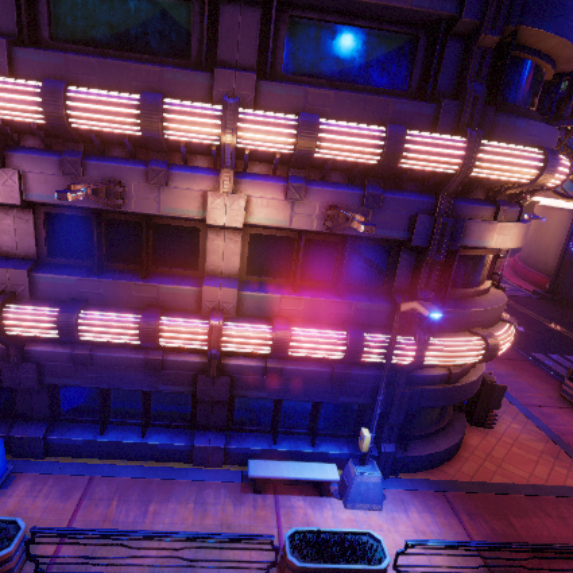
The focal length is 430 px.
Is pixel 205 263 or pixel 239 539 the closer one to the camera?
pixel 239 539

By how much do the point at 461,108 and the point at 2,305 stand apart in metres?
11.2

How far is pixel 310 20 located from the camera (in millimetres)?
10141

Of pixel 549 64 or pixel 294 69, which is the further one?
pixel 549 64

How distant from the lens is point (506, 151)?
9.91m

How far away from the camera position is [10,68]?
9.11 meters

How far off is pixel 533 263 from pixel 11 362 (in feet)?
160

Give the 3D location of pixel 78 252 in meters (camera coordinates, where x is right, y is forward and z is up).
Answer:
(-5.30, 10.94, 0.82)

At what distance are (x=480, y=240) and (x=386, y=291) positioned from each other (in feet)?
8.59

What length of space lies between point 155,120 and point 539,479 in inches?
592

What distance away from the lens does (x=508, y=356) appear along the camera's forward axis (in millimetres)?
23958

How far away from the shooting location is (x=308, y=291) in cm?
1133

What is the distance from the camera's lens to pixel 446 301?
1198cm

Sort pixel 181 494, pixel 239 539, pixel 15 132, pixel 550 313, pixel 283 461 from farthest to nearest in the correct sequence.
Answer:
pixel 550 313
pixel 283 461
pixel 181 494
pixel 15 132
pixel 239 539

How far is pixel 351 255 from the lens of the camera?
11.7 m

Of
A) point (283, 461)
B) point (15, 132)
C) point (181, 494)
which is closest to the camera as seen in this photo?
point (15, 132)

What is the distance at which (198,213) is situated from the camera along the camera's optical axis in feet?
33.7

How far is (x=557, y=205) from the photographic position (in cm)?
4481

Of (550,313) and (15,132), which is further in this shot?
(550,313)

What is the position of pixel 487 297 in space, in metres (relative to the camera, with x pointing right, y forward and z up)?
(5.90, 12.96, -0.37)

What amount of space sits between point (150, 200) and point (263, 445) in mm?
7445

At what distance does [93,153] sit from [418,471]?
494 inches

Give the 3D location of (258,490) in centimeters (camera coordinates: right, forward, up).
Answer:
(-78, 1122, -555)
